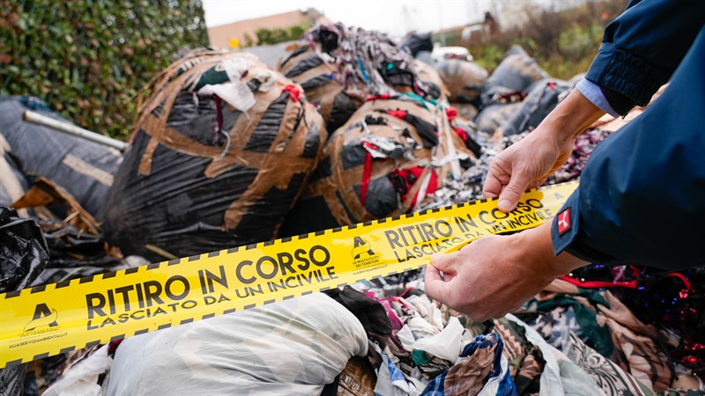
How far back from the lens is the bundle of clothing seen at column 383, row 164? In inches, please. 67.3 inches
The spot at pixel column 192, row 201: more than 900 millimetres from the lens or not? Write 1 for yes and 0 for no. 1
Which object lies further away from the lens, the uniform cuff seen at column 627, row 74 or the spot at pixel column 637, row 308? the spot at pixel column 637, row 308
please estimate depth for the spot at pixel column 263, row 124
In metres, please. 1.624 metres
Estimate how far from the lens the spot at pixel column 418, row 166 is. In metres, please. 1.729 metres
